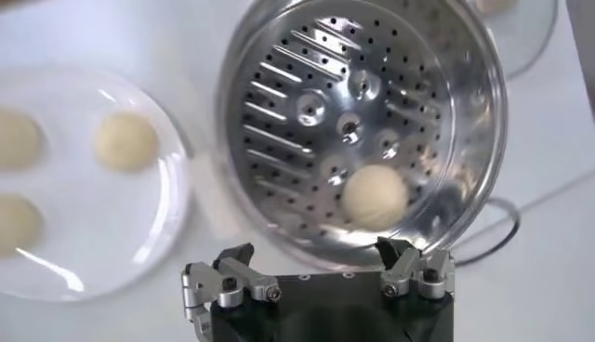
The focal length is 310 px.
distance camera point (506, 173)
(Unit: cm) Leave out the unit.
58.8
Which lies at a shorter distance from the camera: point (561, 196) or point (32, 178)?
point (32, 178)
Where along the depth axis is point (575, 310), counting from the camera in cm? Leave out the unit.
66.7
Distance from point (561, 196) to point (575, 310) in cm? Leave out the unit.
26.8
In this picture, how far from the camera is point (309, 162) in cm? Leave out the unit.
35.3
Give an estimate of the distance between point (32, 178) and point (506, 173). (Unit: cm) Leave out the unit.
78.2
